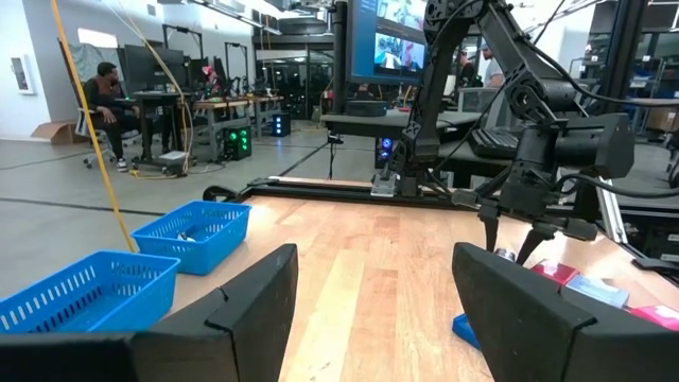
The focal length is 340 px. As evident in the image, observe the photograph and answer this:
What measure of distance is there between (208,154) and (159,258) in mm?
4039

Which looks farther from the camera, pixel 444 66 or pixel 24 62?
pixel 24 62

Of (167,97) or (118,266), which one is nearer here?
(118,266)

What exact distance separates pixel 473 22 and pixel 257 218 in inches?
20.39

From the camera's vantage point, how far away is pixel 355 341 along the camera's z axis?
0.357 metres

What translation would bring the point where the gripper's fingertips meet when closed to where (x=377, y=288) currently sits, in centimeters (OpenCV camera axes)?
(3.5, 10.3, 34.1)

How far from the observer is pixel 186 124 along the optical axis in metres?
3.663

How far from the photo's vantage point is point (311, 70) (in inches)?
202.39

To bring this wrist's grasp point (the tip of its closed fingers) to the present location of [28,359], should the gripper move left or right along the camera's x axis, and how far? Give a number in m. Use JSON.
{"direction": "left", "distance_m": 0.043}

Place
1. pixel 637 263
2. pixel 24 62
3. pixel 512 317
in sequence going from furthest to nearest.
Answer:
pixel 24 62
pixel 637 263
pixel 512 317

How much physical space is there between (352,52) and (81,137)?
531.6 centimetres

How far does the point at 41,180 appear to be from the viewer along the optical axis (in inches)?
138.07

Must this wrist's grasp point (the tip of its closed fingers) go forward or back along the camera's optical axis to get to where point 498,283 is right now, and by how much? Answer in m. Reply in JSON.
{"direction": "back", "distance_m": 0.029}

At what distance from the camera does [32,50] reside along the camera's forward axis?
440.9 cm

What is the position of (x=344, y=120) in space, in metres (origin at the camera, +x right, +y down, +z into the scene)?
(0.006, -0.260, 1.197)

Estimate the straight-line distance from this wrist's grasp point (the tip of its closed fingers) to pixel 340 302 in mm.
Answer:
329

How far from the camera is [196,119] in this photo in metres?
4.025

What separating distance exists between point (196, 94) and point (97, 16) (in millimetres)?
1742

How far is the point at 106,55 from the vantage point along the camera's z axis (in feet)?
13.355

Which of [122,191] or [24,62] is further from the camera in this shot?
[24,62]

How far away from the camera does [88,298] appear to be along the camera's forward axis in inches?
15.35

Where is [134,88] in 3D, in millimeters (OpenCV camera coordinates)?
(-2216, -1134, 3623)

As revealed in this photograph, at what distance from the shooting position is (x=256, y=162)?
3.970 m

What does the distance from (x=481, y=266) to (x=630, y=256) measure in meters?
0.627

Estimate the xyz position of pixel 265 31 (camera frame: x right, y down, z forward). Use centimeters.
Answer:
(-113.8, -243.2, 507.4)

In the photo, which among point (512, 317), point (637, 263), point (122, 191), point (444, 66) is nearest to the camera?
point (512, 317)

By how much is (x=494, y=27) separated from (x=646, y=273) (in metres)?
0.424
